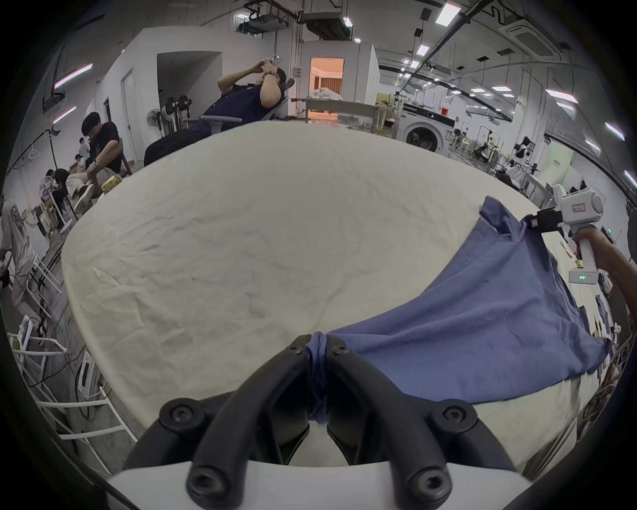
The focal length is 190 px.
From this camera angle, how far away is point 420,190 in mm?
361

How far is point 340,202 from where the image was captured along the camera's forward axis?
287 millimetres

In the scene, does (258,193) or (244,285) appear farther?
(258,193)

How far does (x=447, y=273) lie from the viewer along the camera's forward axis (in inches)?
7.93

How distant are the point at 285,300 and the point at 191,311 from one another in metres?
0.09

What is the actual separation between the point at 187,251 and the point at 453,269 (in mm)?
334

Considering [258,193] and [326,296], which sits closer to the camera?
[326,296]

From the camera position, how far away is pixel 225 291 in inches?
6.42

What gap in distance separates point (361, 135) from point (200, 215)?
0.79 metres

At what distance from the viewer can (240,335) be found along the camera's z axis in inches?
5.42

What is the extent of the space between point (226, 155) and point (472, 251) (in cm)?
60.4

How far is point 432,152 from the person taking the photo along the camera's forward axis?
750mm

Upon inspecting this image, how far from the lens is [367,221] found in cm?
25.7

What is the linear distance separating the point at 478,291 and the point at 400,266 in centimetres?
11.8

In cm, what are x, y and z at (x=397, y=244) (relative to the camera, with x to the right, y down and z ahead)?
(10.2, -1.4, 23.0)

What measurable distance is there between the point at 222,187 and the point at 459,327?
40.6cm

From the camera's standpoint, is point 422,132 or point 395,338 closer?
point 395,338

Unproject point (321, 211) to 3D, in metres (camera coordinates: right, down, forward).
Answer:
(0.003, -0.063, 0.265)

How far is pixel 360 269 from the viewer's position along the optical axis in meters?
0.20

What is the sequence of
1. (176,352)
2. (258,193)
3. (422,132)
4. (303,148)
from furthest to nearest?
(422,132), (303,148), (258,193), (176,352)

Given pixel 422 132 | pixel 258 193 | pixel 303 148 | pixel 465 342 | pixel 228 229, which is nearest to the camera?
pixel 465 342

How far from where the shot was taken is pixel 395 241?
0.764 feet

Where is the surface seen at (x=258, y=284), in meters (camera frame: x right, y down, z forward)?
(-0.058, 0.027, 0.173)
